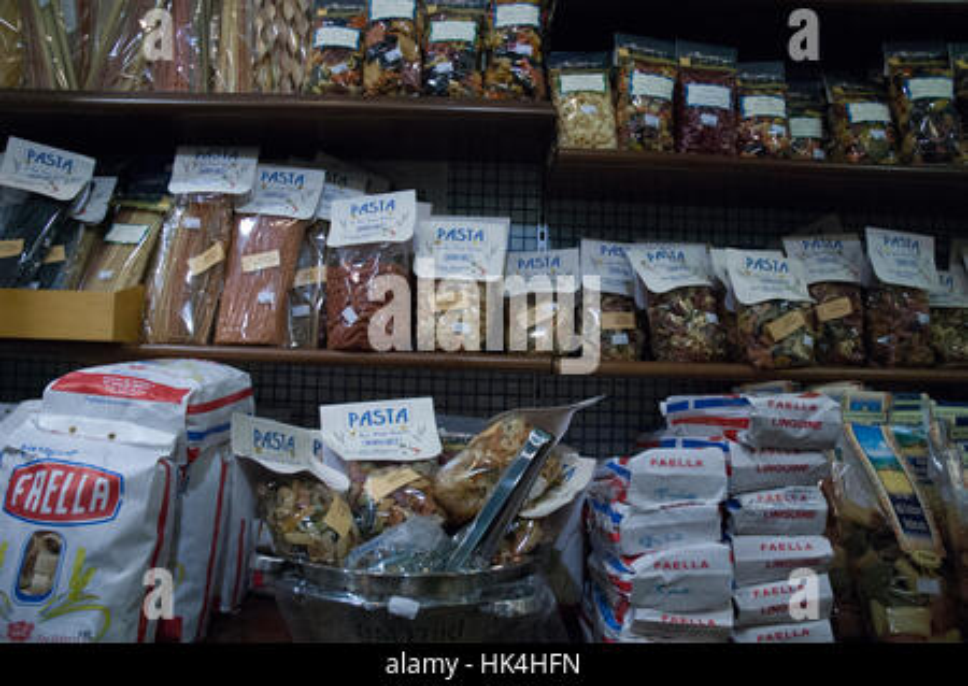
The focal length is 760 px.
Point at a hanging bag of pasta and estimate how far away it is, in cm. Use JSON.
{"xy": [267, 254], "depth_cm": 139.3}
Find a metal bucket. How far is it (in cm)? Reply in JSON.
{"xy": [414, 605], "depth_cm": 95.2}
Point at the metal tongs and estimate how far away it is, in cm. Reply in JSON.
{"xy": [502, 502], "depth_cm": 104.7}
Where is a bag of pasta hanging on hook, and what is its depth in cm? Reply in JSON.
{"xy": [900, 297], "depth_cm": 139.7}
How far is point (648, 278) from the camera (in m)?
1.377
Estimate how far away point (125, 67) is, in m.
1.425
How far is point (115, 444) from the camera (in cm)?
109.5
